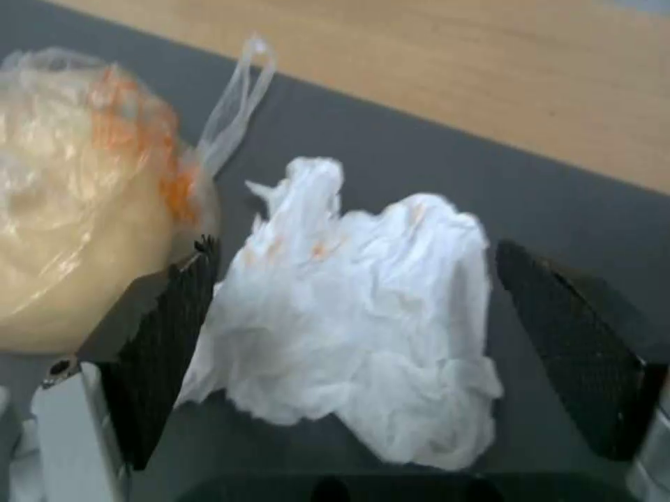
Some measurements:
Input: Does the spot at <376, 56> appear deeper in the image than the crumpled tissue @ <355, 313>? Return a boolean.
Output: true
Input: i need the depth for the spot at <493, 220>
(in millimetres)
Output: Somewhere near 163 millimetres.
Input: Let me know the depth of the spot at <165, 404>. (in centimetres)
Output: I'd say 8.4 centimetres.
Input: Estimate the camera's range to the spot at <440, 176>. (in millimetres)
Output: 174 millimetres or so.
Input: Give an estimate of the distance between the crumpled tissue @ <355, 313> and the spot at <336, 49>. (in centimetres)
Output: approx 16.8 centimetres
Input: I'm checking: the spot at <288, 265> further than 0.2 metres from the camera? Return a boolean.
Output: false
